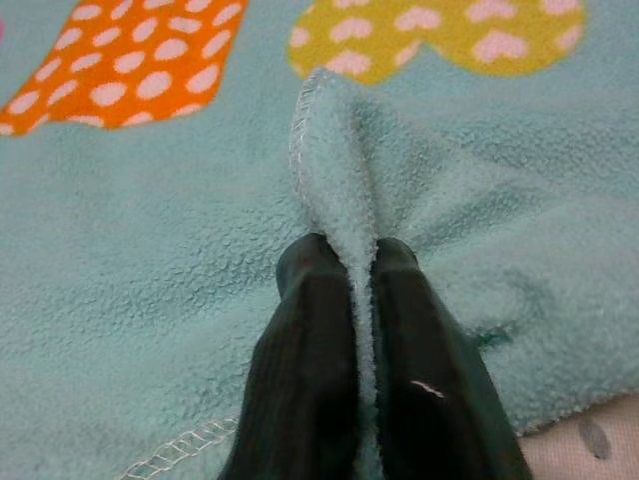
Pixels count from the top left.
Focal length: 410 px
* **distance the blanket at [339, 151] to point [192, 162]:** 6 centimeters
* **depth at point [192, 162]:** 14 centimeters
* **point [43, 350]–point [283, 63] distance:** 12 centimeters
